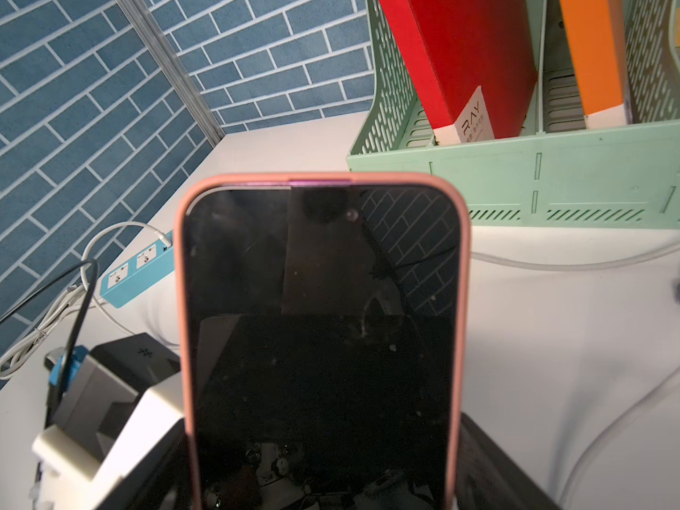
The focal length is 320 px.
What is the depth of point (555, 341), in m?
0.229
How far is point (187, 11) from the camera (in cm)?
59.9
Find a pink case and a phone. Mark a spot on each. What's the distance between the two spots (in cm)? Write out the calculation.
Pink case: pixel (267, 179), depth ≈ 7.8 cm
Phone: pixel (323, 269), depth ≈ 8.2 cm
Offset across the image ≈ 2.5 cm
Depth offset = 8.2 - 7.8 = 0.4 cm
Distance = sqrt(offset across the image^2 + depth offset^2) = sqrt(2.5^2 + 0.4^2) = 2.5 cm
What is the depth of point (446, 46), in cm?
25.3
